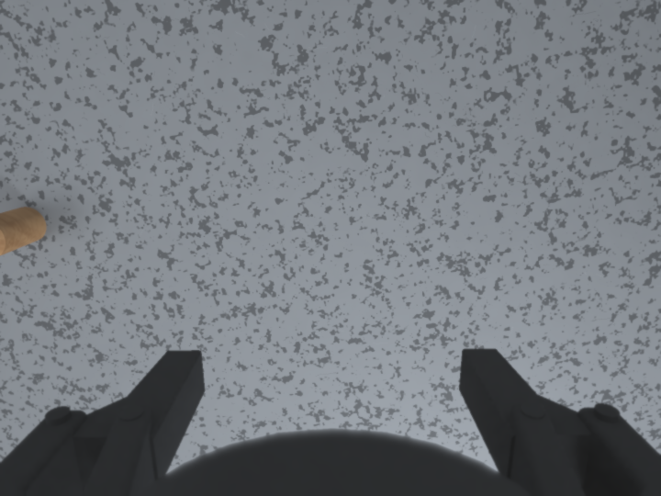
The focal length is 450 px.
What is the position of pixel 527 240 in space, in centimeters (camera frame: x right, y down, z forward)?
(12.9, -0.5, 29.7)

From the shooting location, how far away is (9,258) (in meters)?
0.300

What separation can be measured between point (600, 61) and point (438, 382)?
0.231m

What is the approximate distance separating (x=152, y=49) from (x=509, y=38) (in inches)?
8.20

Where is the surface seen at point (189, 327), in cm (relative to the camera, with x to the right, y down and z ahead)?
(-9.8, 5.5, 31.4)

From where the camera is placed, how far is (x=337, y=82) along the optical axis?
10.63 inches

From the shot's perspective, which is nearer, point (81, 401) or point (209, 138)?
point (209, 138)

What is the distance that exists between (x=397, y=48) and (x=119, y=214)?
0.660 feet

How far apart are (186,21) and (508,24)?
186 millimetres

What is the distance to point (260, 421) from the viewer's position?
33.4cm

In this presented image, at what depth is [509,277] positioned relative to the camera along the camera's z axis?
30.4 centimetres

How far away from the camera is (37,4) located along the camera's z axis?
258 mm

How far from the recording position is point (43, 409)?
1.087 ft

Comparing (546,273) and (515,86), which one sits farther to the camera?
(546,273)

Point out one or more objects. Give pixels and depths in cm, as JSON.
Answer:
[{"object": "cylinder", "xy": [20, 228], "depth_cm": 26.9}]

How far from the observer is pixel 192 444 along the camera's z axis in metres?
0.340

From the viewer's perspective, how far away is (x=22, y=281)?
0.998ft

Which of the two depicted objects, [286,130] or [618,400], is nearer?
[286,130]
